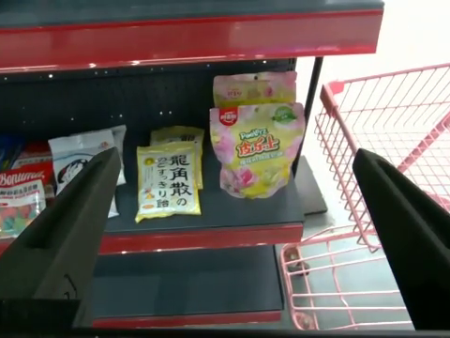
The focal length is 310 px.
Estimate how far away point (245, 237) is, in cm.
61.0
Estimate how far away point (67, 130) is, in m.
0.77
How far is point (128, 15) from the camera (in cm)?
29.4
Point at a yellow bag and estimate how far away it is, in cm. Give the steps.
Position in the image: (168, 192)
Edge pixels: (139, 183), (194, 179)
Apparent size = sqrt((194 - 139)^2 + (183 - 179)^2) = 55 px
True size ≈ 11.6 cm
Distance from the camera = focal length * true size / apparent size = 310 * 11.6 / 55 = 65.4 cm
